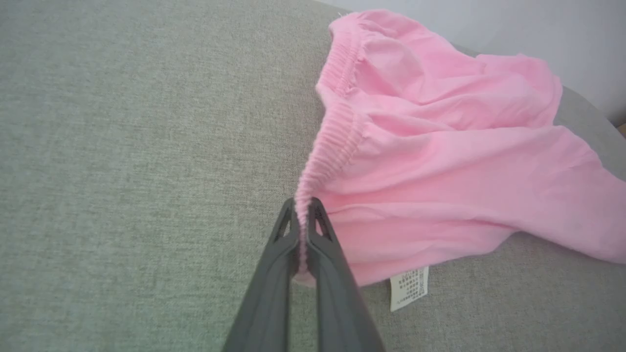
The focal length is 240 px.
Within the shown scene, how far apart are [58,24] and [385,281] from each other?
0.290m

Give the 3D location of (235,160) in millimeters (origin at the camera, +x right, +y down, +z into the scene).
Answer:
(-47, -17, 147)

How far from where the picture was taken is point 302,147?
0.535 ft

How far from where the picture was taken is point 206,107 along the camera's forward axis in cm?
15.8

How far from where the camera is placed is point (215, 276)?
0.118 meters

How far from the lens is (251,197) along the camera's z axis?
0.139m

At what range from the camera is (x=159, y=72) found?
161mm

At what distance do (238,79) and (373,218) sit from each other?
5.51 inches

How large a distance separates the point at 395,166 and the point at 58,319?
179 millimetres

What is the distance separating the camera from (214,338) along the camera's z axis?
0.108 meters

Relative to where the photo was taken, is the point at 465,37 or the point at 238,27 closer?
the point at 238,27

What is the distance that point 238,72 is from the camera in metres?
0.181

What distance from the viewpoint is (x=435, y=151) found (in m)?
0.152

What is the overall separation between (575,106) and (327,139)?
21.02 inches

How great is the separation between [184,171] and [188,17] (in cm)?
15.8

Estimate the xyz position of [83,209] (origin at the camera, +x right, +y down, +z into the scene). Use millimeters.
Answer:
(-114, 11, 115)

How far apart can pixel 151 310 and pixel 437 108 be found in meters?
0.217

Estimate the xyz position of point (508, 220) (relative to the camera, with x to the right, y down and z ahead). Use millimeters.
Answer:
(136, 22, 161)

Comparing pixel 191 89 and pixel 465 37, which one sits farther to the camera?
pixel 465 37

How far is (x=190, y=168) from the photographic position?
0.449 ft

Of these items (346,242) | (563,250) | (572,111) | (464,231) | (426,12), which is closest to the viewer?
(346,242)

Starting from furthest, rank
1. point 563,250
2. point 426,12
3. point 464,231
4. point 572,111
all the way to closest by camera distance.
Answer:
point 426,12, point 572,111, point 563,250, point 464,231

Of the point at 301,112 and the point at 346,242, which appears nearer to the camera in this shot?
the point at 346,242
